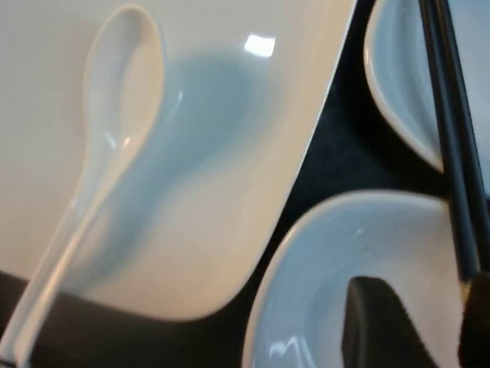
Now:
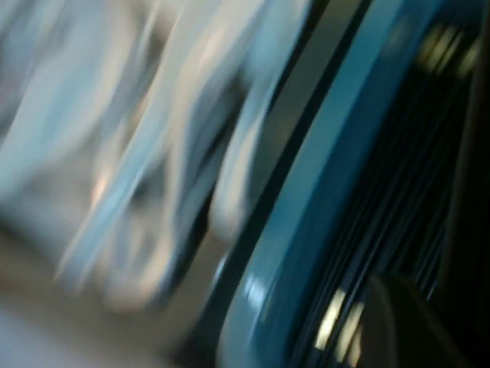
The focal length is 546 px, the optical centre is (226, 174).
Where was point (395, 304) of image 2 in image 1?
on the gripper
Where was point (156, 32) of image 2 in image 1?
out of view
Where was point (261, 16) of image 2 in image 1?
out of view
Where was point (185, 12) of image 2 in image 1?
out of view
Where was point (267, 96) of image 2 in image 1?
out of view
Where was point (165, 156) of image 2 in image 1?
out of view
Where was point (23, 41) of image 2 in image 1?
out of view
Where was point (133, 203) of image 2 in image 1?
out of view
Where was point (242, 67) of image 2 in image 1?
out of view
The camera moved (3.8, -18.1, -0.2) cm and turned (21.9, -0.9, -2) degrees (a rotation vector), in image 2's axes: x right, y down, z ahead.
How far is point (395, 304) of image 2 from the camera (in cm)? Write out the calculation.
Match in image 1: it moves with the camera, so can't triangulate
Depth ≈ 9.7 cm
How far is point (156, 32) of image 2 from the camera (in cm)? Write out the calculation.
Match in image 1: out of view, so can't triangulate
Depth ≈ 28.0 cm
